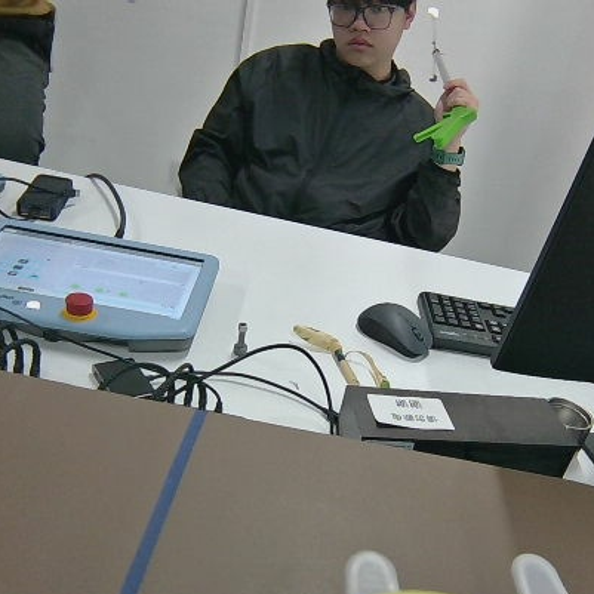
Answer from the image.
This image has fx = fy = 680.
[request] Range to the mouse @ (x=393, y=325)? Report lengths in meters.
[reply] It's about 0.896 m away.
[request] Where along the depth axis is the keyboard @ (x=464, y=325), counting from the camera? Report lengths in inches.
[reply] Close to 37.7 in.
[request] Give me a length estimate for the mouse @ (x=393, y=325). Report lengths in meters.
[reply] Approximately 0.101 m.
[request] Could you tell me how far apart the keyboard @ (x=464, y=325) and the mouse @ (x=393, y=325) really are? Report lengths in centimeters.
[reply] Straight line: 12.1 cm.
